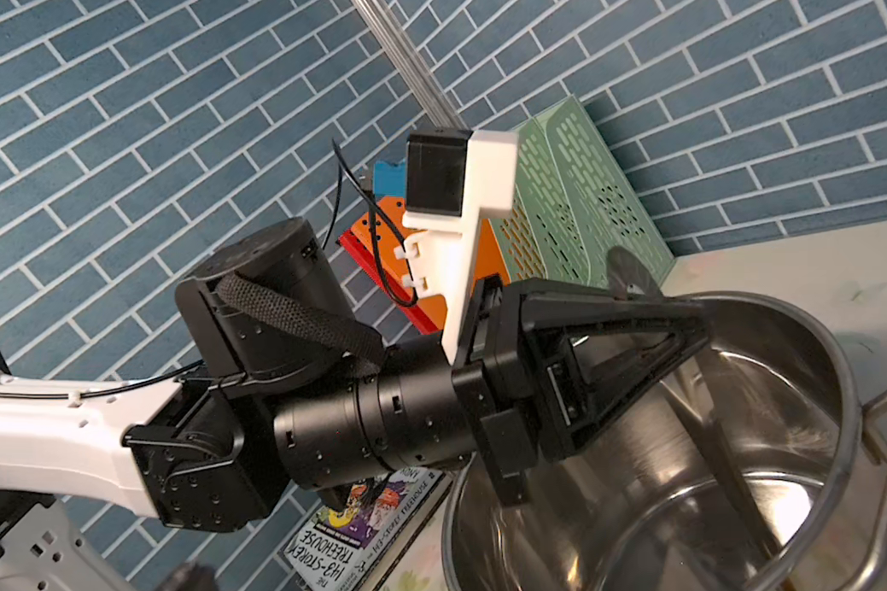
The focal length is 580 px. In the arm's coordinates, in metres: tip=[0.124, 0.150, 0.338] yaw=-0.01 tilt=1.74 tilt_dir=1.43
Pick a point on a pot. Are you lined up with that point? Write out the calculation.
Pot: at (556, 568)
Spot straight below the gripper: below the picture
Error right in the picture ~ -0.070 m
Error up in the picture ~ 0.297 m
Picture right, in the arm's axes = (cos(yaw), sin(yaw)) = (cos(-0.01), sin(-0.01)) = (1.000, -0.010)
Picture up, in the arm's axes = (-sin(yaw), cos(yaw)) = (0.010, 1.000)
Move = error right * picture right + error up * picture up = -0.070 * (1.000, -0.010) + 0.297 * (0.010, 1.000) = (-0.067, 0.298) m
Target = tip + move = (0.124, 0.150) + (-0.067, 0.298) = (0.057, 0.448) m
Distance to move = sqrt((-0.067)**2 + 0.298**2) = 0.305 m
Lined up (within 0.02 m)? 0.305 >= 0.02, so no
